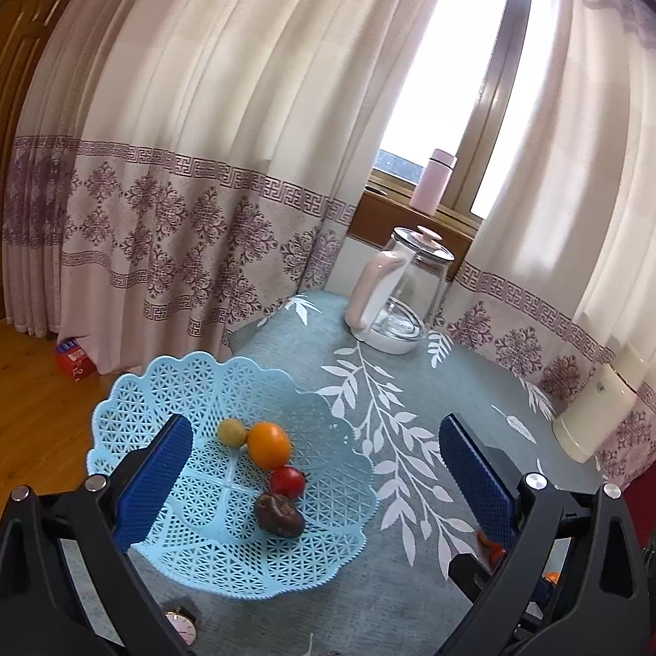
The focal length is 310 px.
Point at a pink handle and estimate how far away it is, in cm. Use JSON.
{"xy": [385, 263], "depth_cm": 42.3}
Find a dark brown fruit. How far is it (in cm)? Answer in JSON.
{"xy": [278, 517], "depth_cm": 19.1}
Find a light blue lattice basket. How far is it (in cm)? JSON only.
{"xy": [205, 541], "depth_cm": 17.7}
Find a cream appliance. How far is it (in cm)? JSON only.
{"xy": [410, 294], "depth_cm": 51.4}
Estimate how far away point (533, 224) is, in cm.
53.9
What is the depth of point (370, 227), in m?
0.682
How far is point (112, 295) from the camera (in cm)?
88.2
